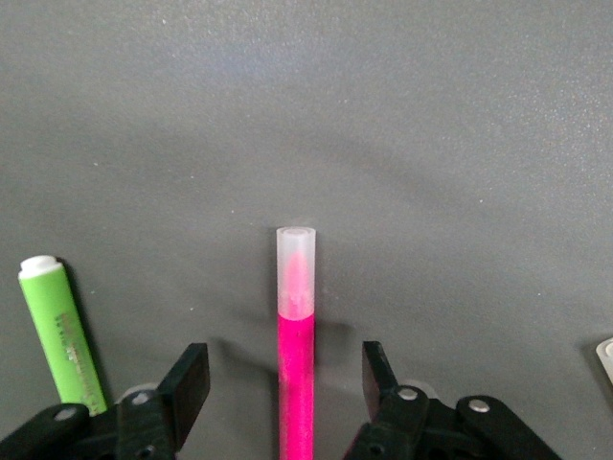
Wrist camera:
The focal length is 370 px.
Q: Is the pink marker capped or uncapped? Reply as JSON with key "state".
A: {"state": "capped"}
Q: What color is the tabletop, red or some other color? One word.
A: Gray
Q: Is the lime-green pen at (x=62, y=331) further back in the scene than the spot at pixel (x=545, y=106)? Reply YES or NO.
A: YES
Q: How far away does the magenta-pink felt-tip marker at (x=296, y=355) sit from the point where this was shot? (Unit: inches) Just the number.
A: 6.0
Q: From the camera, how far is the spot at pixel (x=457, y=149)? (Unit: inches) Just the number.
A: 5.5
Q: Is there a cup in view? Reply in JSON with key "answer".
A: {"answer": "no"}
